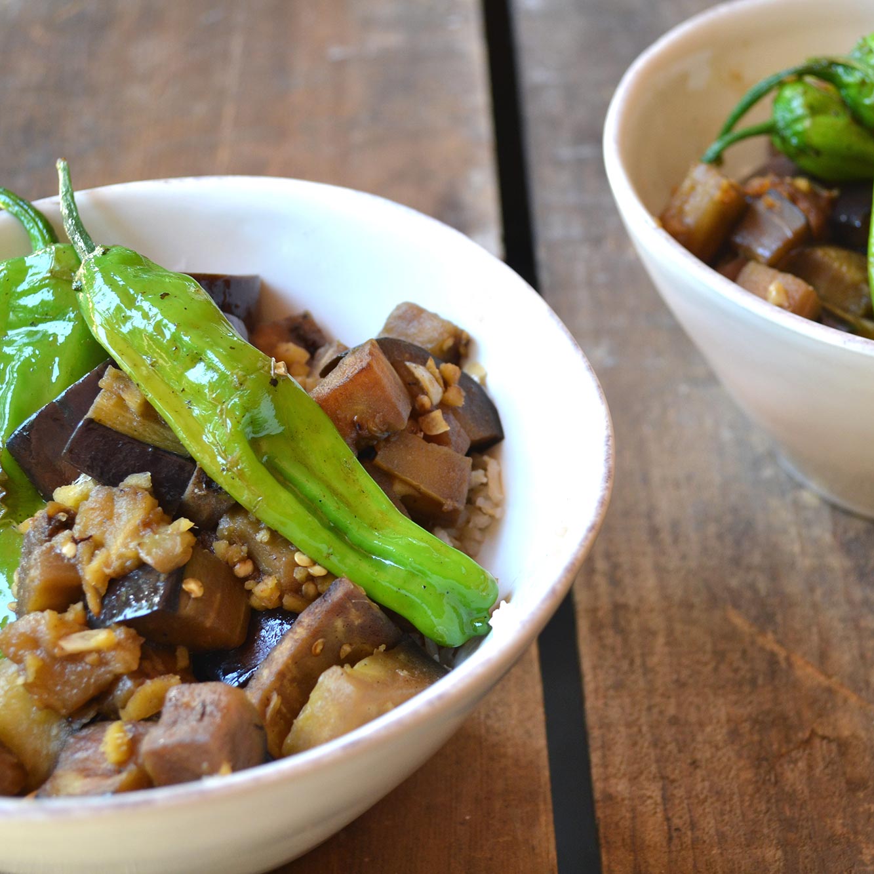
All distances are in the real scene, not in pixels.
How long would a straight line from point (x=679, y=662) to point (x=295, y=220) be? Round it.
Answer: 4 inches
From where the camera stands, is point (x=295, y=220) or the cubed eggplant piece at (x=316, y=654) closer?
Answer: The cubed eggplant piece at (x=316, y=654)
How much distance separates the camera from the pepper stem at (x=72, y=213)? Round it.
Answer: 10 inches
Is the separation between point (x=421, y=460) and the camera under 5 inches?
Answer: No
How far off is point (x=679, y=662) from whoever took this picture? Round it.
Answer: 11 inches
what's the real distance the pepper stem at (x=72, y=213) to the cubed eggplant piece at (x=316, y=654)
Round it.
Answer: 4 inches
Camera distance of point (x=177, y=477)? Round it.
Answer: 9 inches
